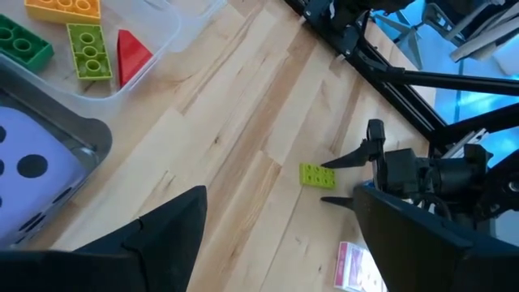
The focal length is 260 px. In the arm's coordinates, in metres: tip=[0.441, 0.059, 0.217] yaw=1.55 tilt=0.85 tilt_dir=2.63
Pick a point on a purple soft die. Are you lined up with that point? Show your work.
Purple soft die: pixel (24, 173)
Going straight down, the gripper lands at: (177, 230)
Error right in the image: about -0.124 m
Error up in the image: about 0.027 m
Image right, in the arm's axes = (cos(yaw), sin(yaw)) = (cos(1.55), sin(1.55)) = (0.021, 1.000)
Image up, in the arm's axes = (-sin(yaw), cos(yaw)) = (-1.000, 0.021)
Move = error right * image right + error up * image up = -0.124 * (0.021, 1.000) + 0.027 * (-1.000, 0.021) = (-0.030, -0.123) m
Target = tip + move = (0.441, 0.059) + (-0.030, -0.123) = (0.411, -0.064) m
Distance to move = sqrt((-0.030)^2 + (-0.123)^2) = 0.127 m
Lined up (within 0.02 m)? 0.127 >= 0.02, so no
